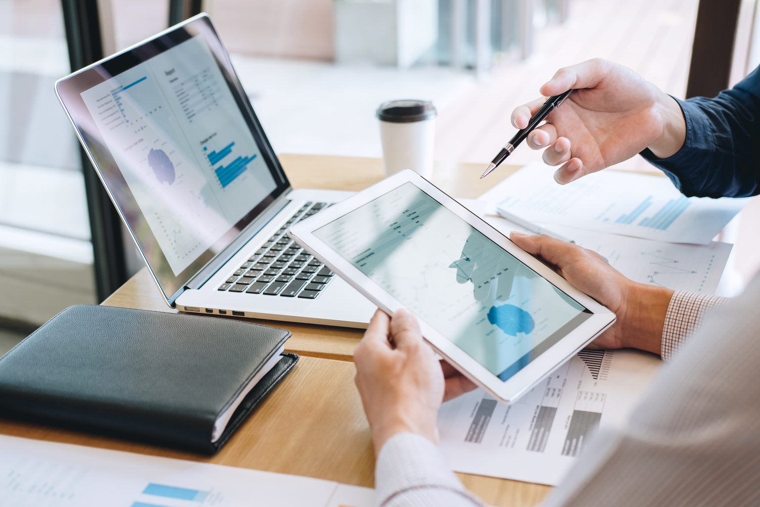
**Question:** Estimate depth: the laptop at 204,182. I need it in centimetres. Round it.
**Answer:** 75 cm

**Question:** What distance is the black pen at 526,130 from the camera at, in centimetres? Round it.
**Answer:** 77 cm

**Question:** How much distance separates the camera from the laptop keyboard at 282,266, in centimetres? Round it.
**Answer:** 74 cm

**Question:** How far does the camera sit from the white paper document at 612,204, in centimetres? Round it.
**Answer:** 85 cm

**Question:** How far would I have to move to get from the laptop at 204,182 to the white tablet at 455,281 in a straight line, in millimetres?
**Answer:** 249 mm

